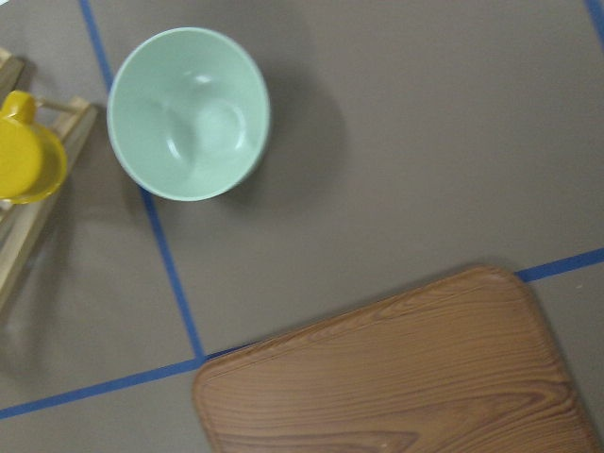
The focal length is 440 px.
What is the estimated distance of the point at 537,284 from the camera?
33.7cm

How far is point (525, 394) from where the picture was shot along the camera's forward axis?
1.100 ft

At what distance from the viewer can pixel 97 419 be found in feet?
1.428

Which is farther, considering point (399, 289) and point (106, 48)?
point (106, 48)

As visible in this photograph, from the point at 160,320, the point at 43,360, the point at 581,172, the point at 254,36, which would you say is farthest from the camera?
the point at 43,360

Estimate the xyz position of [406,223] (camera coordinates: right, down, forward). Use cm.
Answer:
(8.5, -0.5, 36.1)

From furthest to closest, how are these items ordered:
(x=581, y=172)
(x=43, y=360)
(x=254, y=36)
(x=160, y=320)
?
(x=43, y=360) > (x=160, y=320) > (x=254, y=36) > (x=581, y=172)

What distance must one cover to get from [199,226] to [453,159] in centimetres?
22.8

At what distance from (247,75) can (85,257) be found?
24.3cm

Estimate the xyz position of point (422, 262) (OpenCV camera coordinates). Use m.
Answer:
(0.098, 0.027, 0.358)

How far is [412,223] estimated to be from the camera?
0.359m

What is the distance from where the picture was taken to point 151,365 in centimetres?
42.0

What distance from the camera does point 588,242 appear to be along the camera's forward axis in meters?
0.329

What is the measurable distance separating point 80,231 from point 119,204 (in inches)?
2.03

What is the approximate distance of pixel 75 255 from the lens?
1.434 feet

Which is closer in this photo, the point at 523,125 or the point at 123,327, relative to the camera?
the point at 523,125

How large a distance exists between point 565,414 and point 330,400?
0.588 ft

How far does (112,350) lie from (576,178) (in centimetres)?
43.4

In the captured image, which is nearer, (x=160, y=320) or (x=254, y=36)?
(x=254, y=36)

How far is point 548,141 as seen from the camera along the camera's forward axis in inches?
13.14

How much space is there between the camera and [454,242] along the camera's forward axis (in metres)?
0.352

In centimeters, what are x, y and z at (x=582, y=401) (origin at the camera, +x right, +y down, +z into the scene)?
(21.2, 13.1, 33.0)

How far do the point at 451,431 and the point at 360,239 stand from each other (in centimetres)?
16.9
